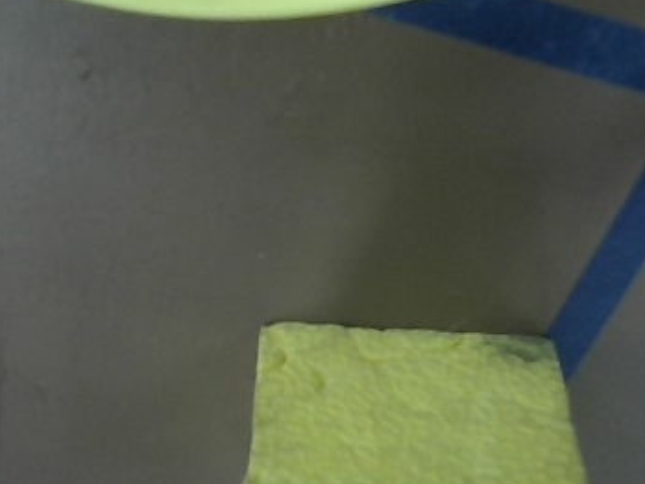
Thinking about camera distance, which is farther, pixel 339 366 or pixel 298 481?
pixel 339 366

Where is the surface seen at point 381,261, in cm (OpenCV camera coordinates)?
(1.1, 0.4, 16.5)

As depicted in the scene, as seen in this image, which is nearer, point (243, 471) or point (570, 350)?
point (570, 350)

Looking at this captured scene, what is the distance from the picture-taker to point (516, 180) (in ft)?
0.504

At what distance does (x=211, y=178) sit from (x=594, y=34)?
2.75 inches

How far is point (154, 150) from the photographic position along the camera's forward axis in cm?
15.3

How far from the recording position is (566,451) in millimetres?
151

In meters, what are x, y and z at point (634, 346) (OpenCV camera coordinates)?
(0.063, 0.021, 0.175)

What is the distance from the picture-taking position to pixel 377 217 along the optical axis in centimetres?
15.9

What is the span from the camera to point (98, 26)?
14.0 cm

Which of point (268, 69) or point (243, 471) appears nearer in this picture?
point (268, 69)

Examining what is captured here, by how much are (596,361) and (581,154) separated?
0.050 meters

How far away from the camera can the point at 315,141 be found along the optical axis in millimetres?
151

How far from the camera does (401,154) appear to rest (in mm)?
152

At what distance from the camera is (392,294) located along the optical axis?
0.170 m

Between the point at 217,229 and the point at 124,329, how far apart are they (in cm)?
3.3

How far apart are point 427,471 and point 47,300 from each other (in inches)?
3.31

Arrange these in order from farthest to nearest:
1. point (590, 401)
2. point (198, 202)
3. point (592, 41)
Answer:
point (590, 401) → point (198, 202) → point (592, 41)

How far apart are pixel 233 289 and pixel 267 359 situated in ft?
0.051

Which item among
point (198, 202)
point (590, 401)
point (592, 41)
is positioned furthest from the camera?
point (590, 401)

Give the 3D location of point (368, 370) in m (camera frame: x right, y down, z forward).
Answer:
(0.009, 0.025, 0.164)

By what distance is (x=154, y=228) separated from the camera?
163 millimetres
